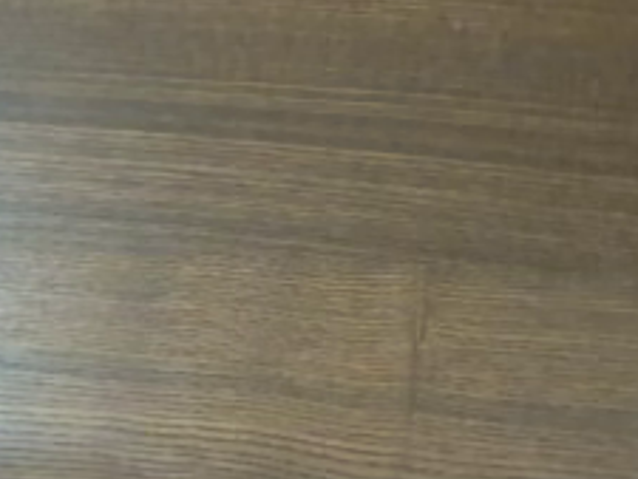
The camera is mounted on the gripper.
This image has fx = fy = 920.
<question>Report the depth value at pixel <18, 222>. Use cm.</question>
<answer>36.2 cm</answer>
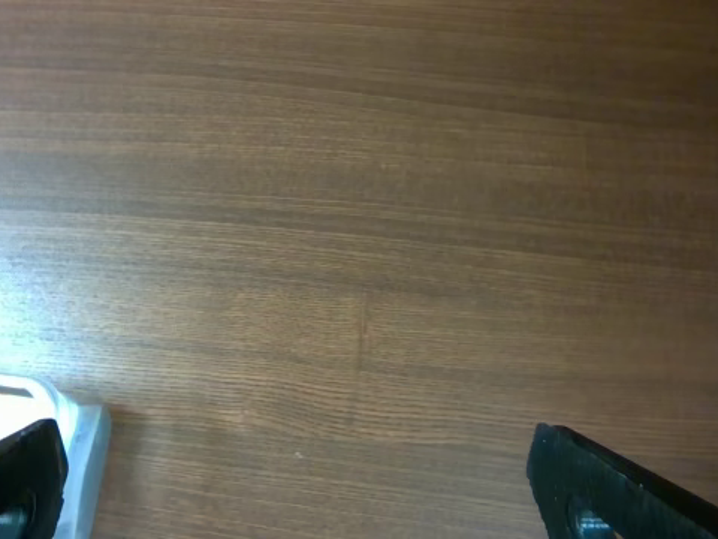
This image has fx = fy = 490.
<question>Report the depth value at pixel <549, 497>. Use cm.</question>
<answer>9.3 cm</answer>
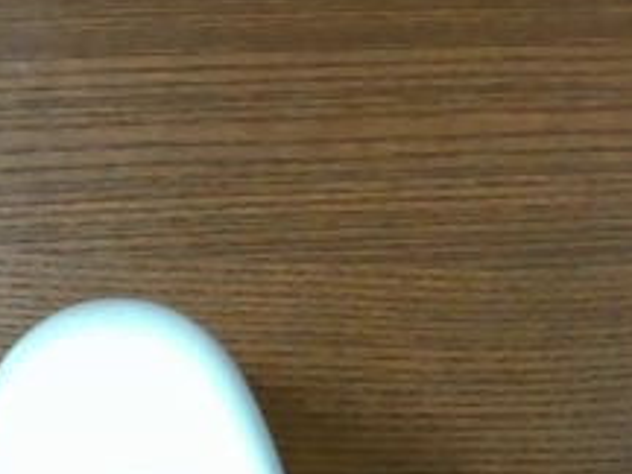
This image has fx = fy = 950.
<question>Report the depth value at pixel <343, 381>. Use cm.</question>
<answer>17.7 cm</answer>
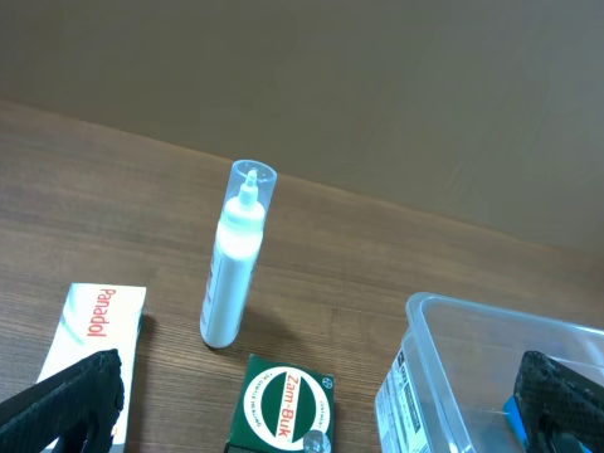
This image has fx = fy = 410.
<question>Report the depth value at pixel <313, 390>. Use cm.</question>
<answer>26.7 cm</answer>
